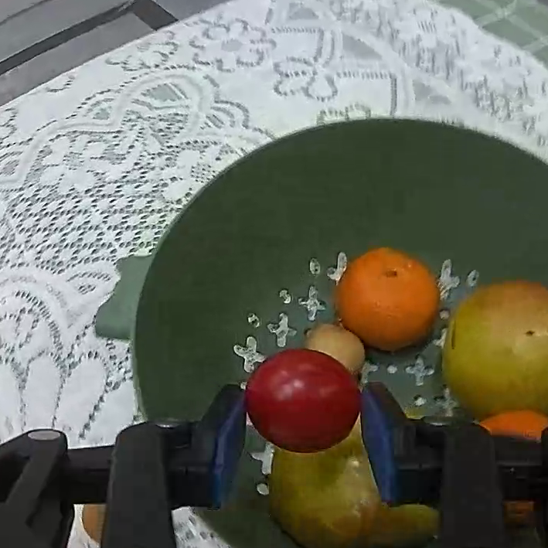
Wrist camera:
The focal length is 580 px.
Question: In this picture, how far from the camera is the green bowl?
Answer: 25.9 cm

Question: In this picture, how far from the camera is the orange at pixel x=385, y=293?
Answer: 24.9 cm

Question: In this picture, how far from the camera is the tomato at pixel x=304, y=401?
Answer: 14.8 cm

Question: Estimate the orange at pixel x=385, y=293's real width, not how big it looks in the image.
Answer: 4.6 cm

